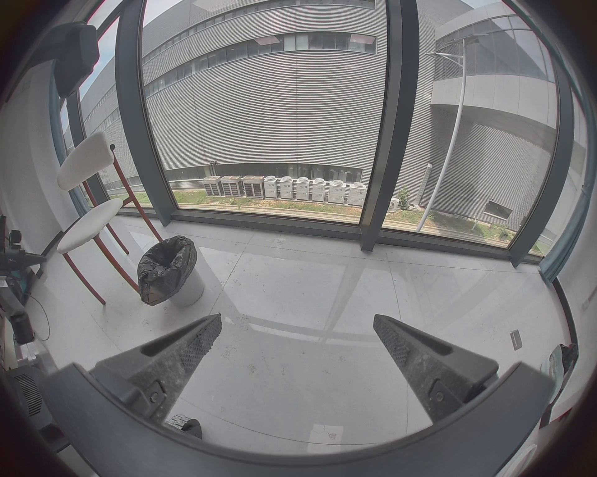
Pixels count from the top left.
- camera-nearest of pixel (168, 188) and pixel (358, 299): pixel (358, 299)
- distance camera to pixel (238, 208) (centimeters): 101.1
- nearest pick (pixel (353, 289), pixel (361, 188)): pixel (353, 289)
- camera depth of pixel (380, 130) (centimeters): 56.3
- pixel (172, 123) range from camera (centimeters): 67.2
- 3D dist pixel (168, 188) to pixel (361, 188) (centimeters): 134.1
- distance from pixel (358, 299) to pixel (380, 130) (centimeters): 73.1
